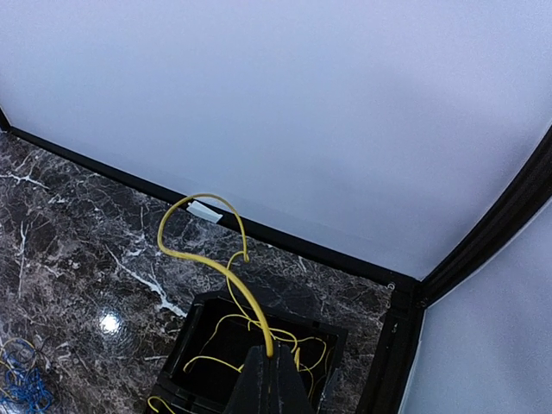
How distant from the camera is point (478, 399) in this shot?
0.598 ft

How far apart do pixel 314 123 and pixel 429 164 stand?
12.4 cm

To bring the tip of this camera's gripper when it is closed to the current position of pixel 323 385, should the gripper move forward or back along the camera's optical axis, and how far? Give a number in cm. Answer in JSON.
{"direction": "forward", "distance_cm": 15.2}

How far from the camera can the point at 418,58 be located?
0.194 m

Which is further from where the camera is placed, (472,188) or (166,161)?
(166,161)

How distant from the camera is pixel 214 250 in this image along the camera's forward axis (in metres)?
0.419

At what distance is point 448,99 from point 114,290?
0.459 m

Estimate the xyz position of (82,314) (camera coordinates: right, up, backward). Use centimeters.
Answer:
(-26.5, -15.2, -34.7)

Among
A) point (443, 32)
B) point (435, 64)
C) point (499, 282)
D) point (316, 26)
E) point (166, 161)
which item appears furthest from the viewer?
point (166, 161)

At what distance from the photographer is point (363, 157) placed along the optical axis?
0.295m

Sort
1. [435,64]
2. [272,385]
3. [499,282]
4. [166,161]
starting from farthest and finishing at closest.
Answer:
[166,161], [499,282], [435,64], [272,385]

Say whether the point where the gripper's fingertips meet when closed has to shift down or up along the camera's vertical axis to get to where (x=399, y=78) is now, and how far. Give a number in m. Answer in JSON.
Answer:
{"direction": "up", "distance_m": 0.160}

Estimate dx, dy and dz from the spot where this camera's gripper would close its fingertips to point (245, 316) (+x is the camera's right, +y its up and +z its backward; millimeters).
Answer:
(-27, -78, -242)

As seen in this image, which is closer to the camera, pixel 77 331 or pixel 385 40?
pixel 385 40

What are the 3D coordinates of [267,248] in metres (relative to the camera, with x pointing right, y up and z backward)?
(0.000, -0.059, -0.422)

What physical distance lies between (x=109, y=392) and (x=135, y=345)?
0.075 meters

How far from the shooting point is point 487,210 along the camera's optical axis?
26.3 cm

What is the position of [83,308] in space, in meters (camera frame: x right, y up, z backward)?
(-0.267, -0.145, -0.353)

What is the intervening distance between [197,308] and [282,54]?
0.287 m

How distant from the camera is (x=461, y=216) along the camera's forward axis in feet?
0.944

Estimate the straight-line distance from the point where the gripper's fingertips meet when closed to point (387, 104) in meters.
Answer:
0.230

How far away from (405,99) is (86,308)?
0.467 meters

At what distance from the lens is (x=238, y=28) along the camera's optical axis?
9.40 inches

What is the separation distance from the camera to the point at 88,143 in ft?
1.705

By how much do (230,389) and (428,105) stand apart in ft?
1.184

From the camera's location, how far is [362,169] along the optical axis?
0.307 meters

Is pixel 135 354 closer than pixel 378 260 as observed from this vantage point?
Yes
